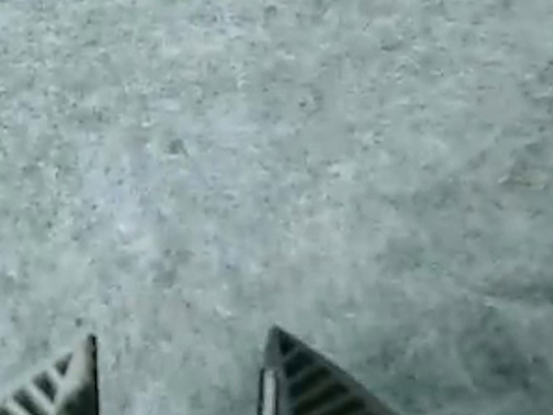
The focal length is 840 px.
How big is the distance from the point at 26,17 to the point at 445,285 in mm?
126

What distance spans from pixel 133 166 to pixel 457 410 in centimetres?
8.8

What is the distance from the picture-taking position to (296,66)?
0.674ft

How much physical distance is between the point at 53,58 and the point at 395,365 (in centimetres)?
11.3

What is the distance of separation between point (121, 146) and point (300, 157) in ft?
0.139

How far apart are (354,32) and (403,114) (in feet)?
0.085

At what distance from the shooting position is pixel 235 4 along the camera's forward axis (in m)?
0.215

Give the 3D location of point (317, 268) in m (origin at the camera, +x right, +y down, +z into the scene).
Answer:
(0.009, 0.013, 0.181)

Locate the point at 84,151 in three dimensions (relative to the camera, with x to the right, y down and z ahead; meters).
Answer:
(-0.046, -0.013, 0.196)

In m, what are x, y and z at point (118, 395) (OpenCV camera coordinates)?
(-0.033, 0.039, 0.171)

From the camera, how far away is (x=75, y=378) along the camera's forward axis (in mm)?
113

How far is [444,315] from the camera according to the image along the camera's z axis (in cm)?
17.6

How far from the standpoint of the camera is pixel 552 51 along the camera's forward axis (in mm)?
204

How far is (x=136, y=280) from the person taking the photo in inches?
7.14

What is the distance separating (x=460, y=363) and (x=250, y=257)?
48 millimetres

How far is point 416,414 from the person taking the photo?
16.7cm

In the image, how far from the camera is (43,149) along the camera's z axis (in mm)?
196

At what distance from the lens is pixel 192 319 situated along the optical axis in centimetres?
17.7
